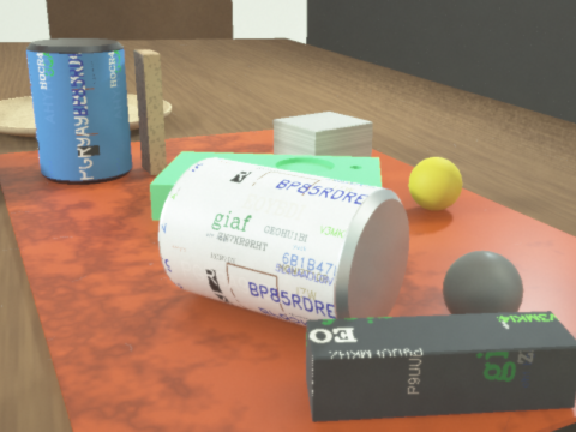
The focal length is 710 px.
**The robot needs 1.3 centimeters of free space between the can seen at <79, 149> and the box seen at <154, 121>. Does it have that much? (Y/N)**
N.

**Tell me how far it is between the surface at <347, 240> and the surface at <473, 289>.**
Approximately 7.1 centimeters.

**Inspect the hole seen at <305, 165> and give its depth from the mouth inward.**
Approximately 0.4 centimeters.

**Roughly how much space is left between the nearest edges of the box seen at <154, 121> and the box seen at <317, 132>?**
Approximately 9.6 centimeters.

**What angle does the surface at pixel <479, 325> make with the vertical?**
Approximately 90°.

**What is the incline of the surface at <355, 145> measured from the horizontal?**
Approximately 90°.

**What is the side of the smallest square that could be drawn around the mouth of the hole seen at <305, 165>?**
Approximately 4.6 centimeters.

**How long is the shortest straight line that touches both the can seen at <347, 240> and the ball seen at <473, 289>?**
Approximately 2.0 centimeters.

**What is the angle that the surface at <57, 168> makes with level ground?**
Approximately 90°.

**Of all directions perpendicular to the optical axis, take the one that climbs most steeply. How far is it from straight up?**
Approximately 19°.

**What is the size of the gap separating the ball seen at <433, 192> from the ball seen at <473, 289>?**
Approximately 14.5 centimeters.

